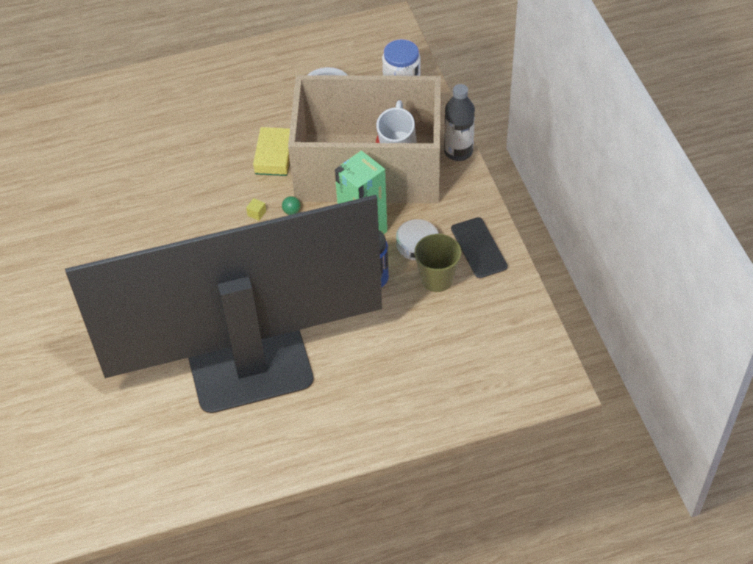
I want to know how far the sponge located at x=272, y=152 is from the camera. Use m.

2.74

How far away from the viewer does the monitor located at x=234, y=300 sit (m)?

2.24

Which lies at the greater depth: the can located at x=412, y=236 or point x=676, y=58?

point x=676, y=58

